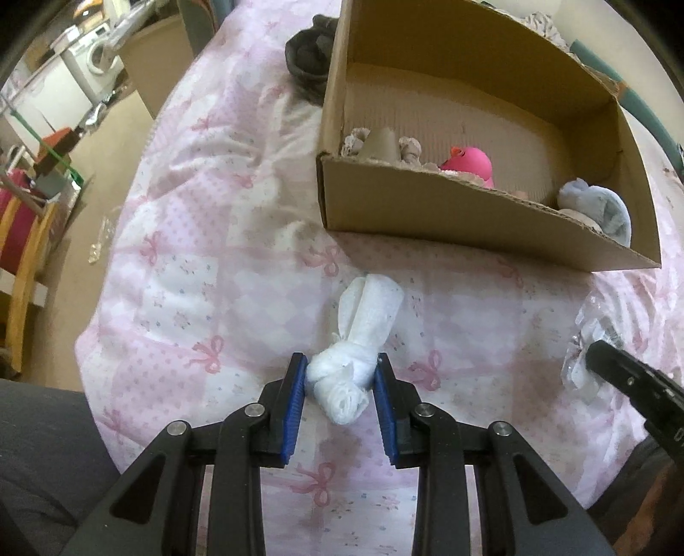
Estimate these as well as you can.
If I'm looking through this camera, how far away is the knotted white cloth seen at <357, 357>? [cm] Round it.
Roughly 11 cm.
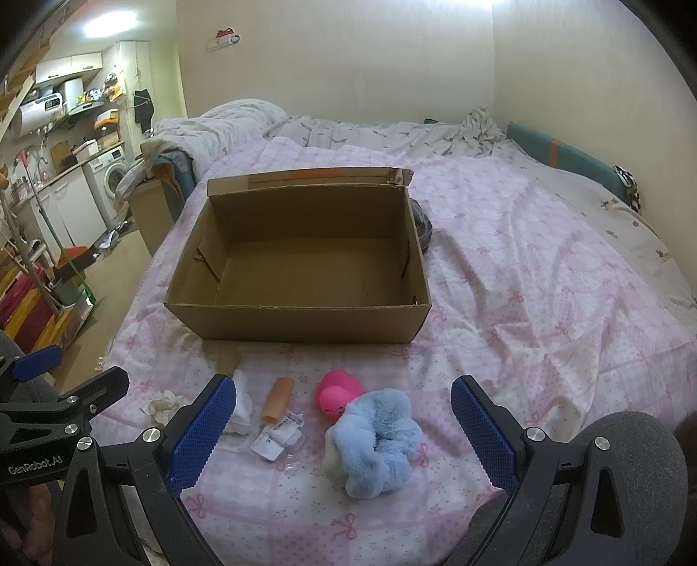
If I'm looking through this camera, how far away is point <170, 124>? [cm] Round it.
Roughly 69 cm.
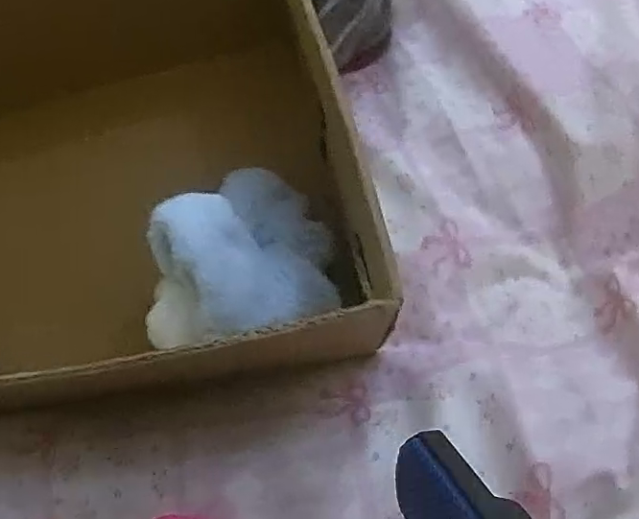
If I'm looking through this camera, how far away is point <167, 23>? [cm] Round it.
Roughly 28 cm.
